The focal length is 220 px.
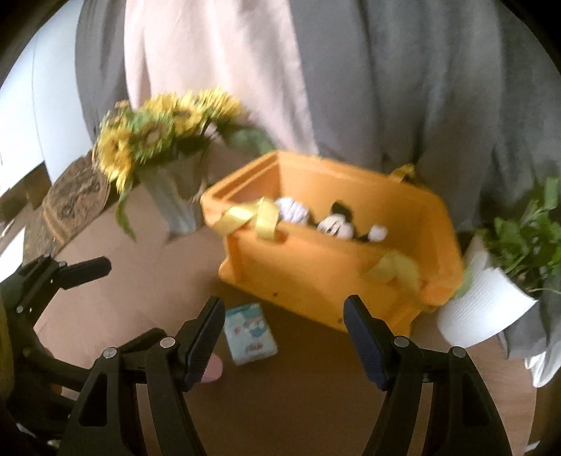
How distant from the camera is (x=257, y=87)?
0.298 m

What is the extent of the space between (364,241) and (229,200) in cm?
19.2

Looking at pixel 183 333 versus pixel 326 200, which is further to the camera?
pixel 326 200

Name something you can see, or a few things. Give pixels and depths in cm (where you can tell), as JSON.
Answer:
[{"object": "Mickey plush", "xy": [338, 225], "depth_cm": 31.2}, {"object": "small blue tissue pack", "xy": [250, 333], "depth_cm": 23.3}, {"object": "white soft toy", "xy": [293, 210], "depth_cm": 33.9}, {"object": "white pot", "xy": [491, 302]}]

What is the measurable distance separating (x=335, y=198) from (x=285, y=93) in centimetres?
21.2

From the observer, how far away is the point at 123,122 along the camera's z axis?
0.688 feet

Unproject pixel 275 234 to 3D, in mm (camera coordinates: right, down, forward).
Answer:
(-8, -6, 198)

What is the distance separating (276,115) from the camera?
0.331 meters

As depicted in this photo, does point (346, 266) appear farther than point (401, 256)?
Yes

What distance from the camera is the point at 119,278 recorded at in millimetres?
308

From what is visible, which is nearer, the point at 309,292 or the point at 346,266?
the point at 346,266

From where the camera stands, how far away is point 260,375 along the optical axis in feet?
0.716

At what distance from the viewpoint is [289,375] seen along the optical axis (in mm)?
219

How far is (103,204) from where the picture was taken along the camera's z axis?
468 mm

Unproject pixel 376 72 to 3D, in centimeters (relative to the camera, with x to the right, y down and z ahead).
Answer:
(12.8, -23.2, 21.0)

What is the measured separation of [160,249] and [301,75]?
0.430m

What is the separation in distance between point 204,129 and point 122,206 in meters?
0.182

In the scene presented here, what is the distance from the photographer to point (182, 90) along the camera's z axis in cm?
33.0
